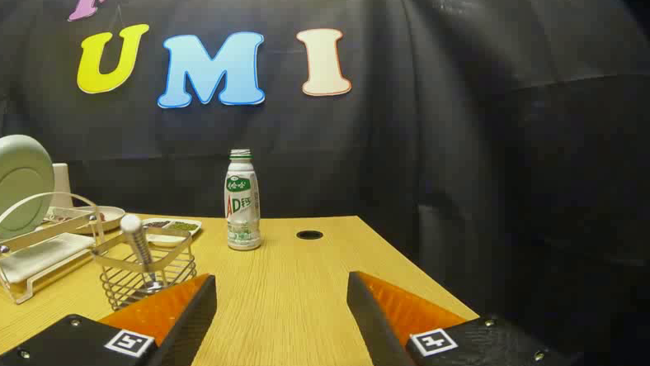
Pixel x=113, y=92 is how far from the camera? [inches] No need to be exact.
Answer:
26 in
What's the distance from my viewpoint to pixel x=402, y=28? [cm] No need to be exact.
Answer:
87 cm
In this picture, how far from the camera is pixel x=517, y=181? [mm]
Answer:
510 mm
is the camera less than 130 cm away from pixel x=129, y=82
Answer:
yes
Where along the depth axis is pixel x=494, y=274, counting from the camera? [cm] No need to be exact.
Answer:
55 cm
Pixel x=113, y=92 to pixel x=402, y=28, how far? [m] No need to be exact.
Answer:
1.11 m
